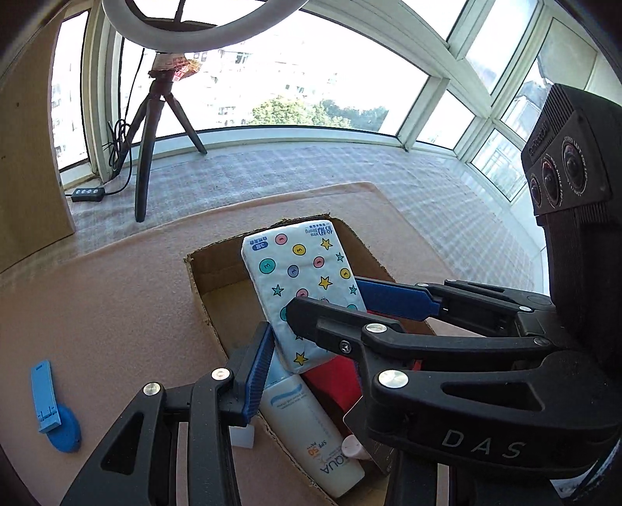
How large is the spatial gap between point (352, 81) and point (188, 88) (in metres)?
0.41

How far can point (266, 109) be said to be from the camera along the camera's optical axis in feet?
1.44

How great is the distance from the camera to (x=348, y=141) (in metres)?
0.60

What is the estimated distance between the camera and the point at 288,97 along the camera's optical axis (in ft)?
1.45

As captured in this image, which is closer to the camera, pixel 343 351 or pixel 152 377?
pixel 343 351

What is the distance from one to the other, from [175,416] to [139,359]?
159 millimetres

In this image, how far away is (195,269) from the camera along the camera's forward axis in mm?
193

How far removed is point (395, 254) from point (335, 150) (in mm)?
333

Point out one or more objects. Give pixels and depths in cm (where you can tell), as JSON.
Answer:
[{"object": "white sunscreen bottle", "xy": [311, 428], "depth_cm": 15.4}, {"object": "blue stand", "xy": [48, 404]}]

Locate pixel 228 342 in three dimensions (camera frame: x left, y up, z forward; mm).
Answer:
(78, -72, 205)

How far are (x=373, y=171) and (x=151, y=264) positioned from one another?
0.51 metres

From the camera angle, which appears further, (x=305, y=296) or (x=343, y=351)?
(x=305, y=296)

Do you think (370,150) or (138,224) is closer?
(138,224)

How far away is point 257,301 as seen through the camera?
0.24 metres

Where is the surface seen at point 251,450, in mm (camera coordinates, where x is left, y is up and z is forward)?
(52, -158, 155)

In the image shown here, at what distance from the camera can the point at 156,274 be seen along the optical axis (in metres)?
0.22

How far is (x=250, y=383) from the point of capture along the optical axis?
0.243 feet

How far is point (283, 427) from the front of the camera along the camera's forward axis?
150 millimetres
